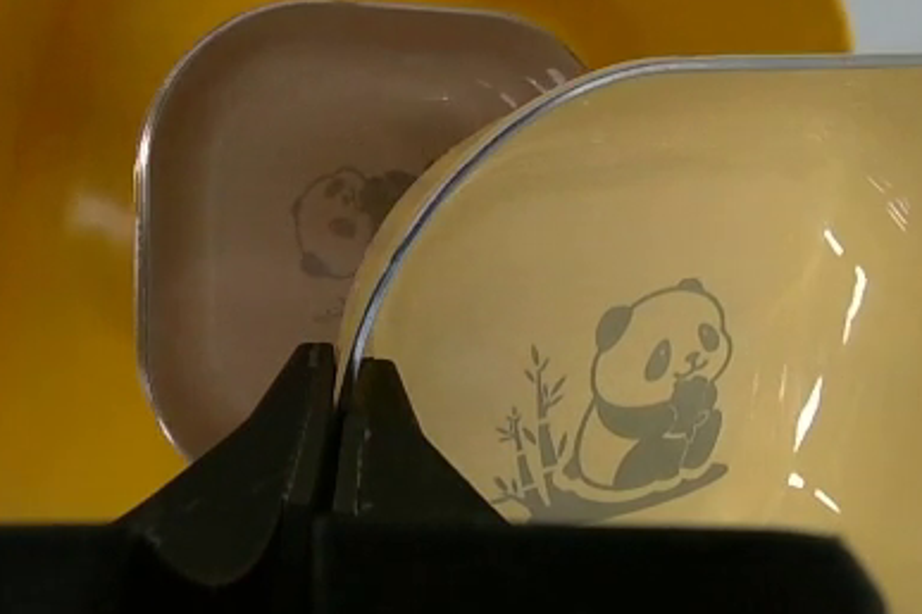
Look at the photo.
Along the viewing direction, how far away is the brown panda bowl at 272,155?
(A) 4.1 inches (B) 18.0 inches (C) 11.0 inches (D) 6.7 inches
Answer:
C
